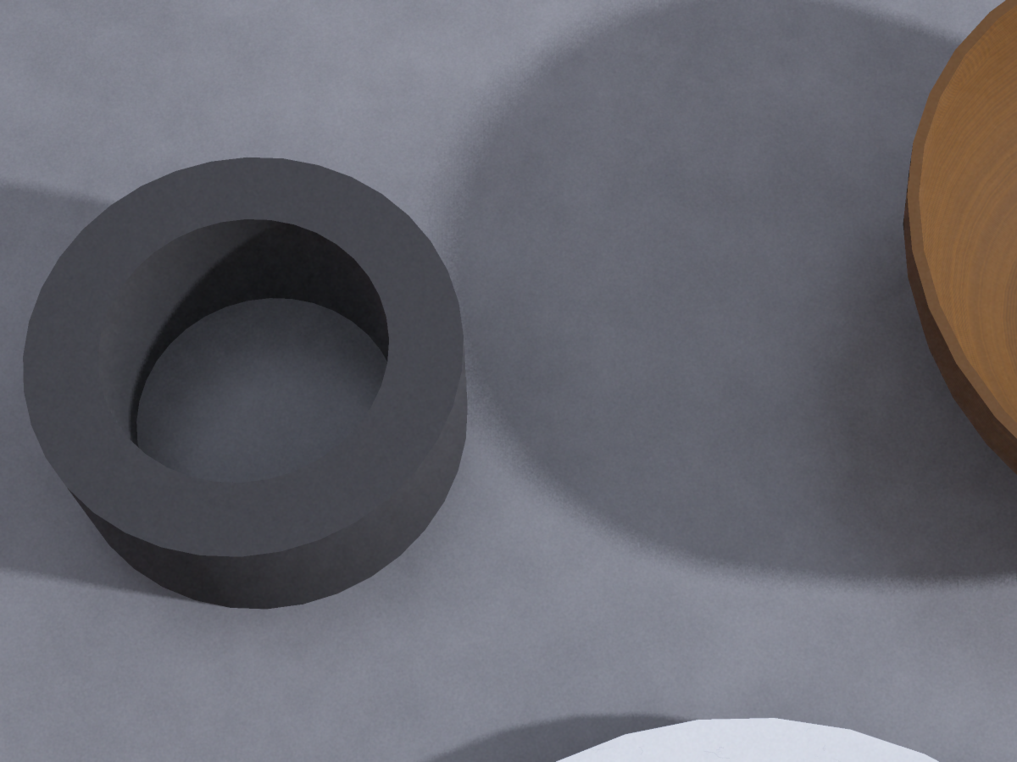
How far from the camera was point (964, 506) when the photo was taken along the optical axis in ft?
1.500

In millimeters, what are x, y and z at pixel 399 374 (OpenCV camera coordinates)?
(-28, -2, 421)

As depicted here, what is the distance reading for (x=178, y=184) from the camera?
1.455 ft

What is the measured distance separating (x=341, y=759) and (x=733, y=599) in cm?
11.5

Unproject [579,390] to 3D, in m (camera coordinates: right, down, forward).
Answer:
(0.021, 0.003, 0.471)

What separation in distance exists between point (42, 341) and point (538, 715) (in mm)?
164

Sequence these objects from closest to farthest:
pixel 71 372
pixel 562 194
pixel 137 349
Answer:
pixel 71 372 < pixel 137 349 < pixel 562 194

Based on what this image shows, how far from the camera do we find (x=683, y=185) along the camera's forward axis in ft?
1.637

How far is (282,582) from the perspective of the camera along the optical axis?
0.425 meters

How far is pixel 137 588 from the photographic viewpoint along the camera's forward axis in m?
0.447

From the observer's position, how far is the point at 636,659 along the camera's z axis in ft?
1.443

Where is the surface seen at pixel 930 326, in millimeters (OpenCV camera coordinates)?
(107, -14, 408)

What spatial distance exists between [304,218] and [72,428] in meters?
0.083

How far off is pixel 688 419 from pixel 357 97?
14.8 cm

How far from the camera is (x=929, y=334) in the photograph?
1.356 feet

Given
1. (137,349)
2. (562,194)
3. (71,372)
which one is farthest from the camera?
(562,194)

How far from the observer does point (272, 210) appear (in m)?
0.440

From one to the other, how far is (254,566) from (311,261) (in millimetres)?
93

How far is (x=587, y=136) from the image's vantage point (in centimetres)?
50.6

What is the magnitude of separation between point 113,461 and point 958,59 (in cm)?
24.6

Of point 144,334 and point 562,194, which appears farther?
point 562,194

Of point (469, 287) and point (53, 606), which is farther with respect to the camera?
point (469, 287)
